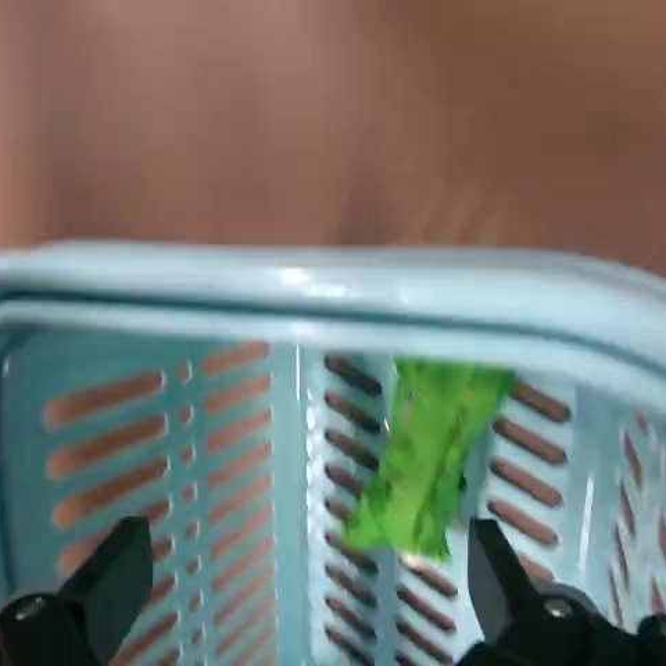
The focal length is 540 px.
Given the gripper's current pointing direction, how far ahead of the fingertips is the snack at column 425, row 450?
9.4 cm.

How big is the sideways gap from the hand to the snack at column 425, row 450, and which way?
Right: 4.6 cm.

